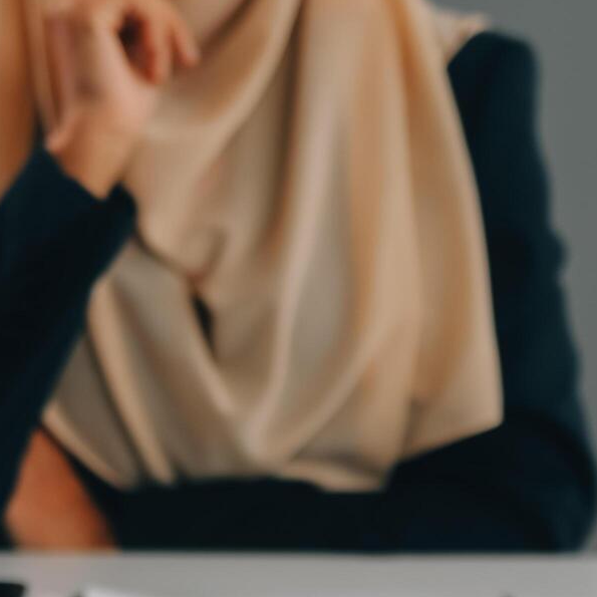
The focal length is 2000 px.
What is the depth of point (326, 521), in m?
1.290
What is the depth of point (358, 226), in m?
1.463
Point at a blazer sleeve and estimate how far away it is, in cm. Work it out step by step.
Position in the image: (468, 473)
Opposite edges: (344, 548), (534, 61)
Span in the image = √((534 - 344)² + (548 - 61)²) = 523 px
True span ≈ 35.6 cm
Depth = focal length × true span / span in the image = 2000 × 35.6 / 523 = 136.1 cm
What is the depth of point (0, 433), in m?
1.256
